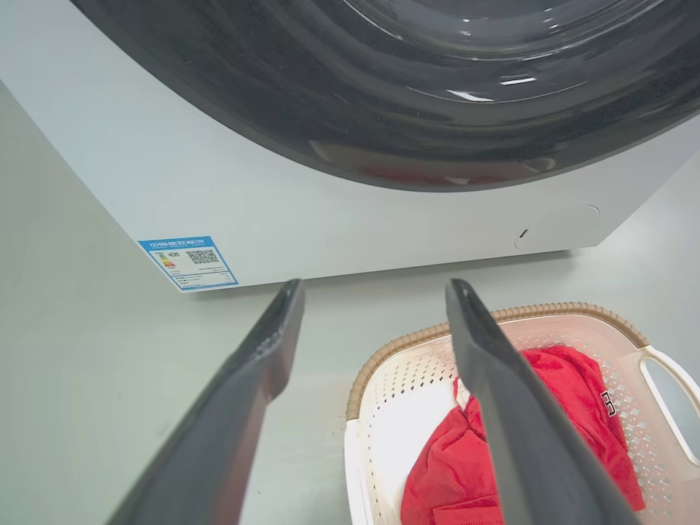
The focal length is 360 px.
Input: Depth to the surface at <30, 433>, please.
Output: 14.8 in
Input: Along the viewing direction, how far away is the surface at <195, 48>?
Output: 8.2 in
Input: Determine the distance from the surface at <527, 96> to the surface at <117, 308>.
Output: 19.8 in
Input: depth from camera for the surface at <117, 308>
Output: 18.1 in
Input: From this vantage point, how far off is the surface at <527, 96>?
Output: 10.0 in
